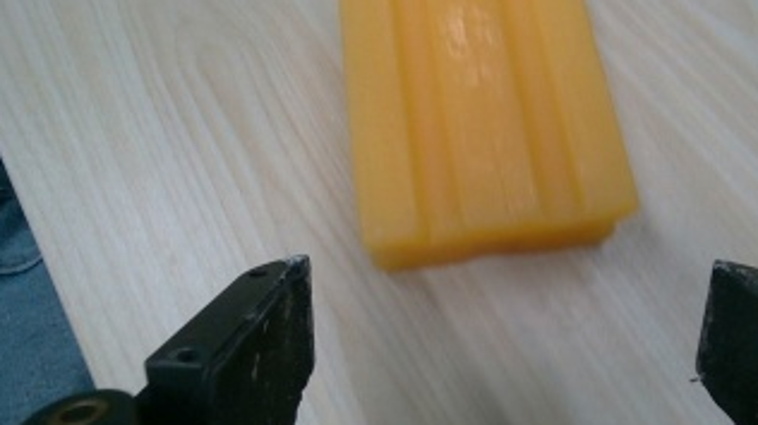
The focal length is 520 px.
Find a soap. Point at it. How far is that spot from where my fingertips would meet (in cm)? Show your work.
Where the fingertips would meet: pixel (496, 277), depth ≈ 11.2 cm
Soap: pixel (492, 174), depth ≈ 13.7 cm
Forward = object depth - fingertip depth = 13.7 - 11.2 = 2.5 cm
Right of the fingertips ≈ 0.1 cm
Down from the fingertips ≈ -2.6 cm
Total distance = sqrt(forward^2 + right^2 + down^2) = sqrt(2.5^2 + 0.1^2 + (-2.6)^2) = 3.6 cm
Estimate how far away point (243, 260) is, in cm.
15.9
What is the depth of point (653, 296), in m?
0.154
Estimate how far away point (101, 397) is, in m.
0.063
